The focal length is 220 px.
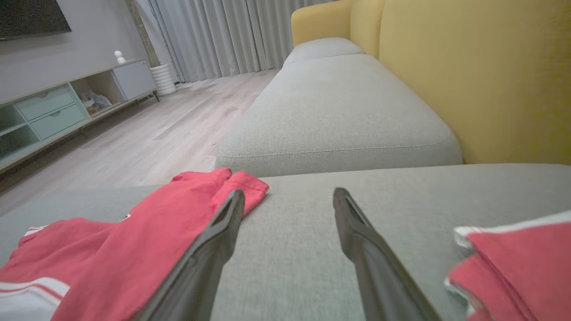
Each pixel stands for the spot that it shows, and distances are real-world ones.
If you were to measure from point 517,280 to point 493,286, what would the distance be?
14mm

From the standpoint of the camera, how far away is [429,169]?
1.031 ft

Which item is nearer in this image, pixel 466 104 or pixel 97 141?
pixel 466 104

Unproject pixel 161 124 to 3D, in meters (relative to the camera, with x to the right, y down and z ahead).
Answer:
(-1.079, -0.470, 1.904)

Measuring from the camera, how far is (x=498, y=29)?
1.239 ft

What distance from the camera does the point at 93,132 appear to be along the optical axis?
82.09 inches

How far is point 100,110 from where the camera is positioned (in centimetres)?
206.8

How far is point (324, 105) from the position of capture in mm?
585

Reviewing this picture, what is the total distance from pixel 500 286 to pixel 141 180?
4.511 feet

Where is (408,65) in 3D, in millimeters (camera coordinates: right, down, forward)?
(454, -417, 800)

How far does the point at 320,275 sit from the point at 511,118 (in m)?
0.461

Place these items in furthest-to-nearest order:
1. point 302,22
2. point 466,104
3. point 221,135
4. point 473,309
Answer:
point 302,22 → point 221,135 → point 466,104 → point 473,309

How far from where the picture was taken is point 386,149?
445 millimetres

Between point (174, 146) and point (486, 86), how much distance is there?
1540 millimetres

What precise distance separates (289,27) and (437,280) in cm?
350.5

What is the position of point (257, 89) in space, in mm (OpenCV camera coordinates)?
(-311, -971, 2393)

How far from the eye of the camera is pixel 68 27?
189.8cm

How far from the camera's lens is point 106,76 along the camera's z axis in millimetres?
2099

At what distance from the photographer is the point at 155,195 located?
0.290m

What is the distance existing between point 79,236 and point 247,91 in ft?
7.658

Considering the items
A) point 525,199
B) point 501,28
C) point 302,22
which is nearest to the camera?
point 525,199

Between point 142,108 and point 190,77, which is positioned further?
point 190,77

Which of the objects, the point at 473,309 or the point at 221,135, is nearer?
the point at 473,309
